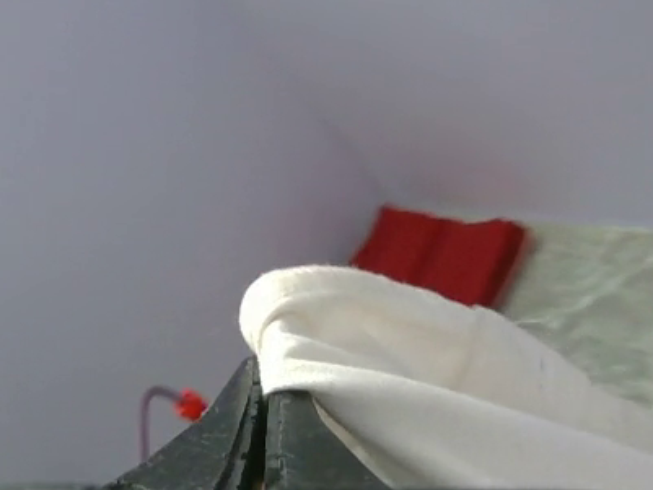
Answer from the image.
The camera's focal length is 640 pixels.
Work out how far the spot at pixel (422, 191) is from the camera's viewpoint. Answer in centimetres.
Approximately 102.6 centimetres
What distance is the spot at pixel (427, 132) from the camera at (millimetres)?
Approximately 890 millimetres
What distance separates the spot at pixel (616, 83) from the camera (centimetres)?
Approximately 65.7 centimetres
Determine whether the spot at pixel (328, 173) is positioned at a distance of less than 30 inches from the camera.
Nope
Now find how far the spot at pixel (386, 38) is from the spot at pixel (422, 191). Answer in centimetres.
Approximately 30.6 centimetres
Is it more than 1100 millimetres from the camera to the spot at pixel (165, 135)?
Nope
